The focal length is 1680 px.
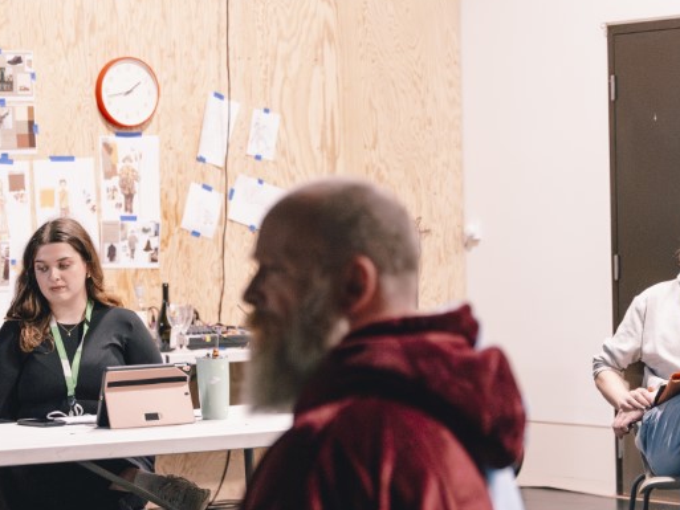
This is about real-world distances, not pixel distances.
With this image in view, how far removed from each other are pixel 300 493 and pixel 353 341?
0.60 feet

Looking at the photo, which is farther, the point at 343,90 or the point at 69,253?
the point at 343,90

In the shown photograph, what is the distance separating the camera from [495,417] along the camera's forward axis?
169cm

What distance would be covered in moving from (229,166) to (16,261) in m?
1.09

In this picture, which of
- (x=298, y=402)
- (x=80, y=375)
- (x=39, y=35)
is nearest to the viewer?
(x=298, y=402)

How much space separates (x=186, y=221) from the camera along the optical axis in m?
7.21

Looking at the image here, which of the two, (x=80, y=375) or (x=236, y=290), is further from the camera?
(x=236, y=290)

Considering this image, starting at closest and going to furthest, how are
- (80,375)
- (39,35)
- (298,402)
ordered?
(298,402) < (80,375) < (39,35)

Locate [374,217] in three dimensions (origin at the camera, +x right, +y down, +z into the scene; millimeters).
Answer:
(36, -38, 1749)

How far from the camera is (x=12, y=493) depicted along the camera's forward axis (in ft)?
14.3

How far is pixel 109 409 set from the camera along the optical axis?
4.14 m

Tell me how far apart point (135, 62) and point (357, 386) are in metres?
5.56

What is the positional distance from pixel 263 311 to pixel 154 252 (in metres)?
5.39

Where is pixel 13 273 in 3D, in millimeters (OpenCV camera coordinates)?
(-1326, 75, 6791)

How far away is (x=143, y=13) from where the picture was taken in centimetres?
715

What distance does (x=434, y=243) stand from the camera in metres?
7.94

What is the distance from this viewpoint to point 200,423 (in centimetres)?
432

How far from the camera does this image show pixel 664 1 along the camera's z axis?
7.31 m

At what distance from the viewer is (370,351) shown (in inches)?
65.8

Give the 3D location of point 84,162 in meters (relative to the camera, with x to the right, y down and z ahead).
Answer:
(-1.06, -0.38, 6.95)

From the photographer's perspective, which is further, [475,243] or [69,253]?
[475,243]

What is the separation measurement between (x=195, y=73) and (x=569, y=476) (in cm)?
250

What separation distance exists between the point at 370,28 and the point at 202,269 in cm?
141
